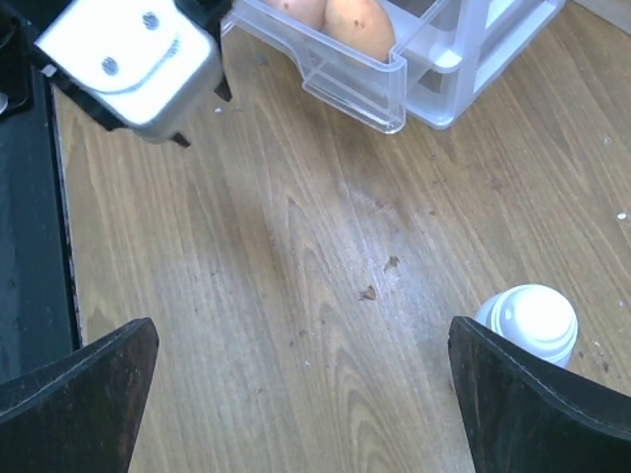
> The white bottle at (531,315): how far in front of the fingers, along the direction the hand points?
A. 3 cm B. 1 cm
A
> How far do I need to slide sideways to line up with the white bottle at (531,315)?
A. 9 cm to the left B. 9 cm to the right
B
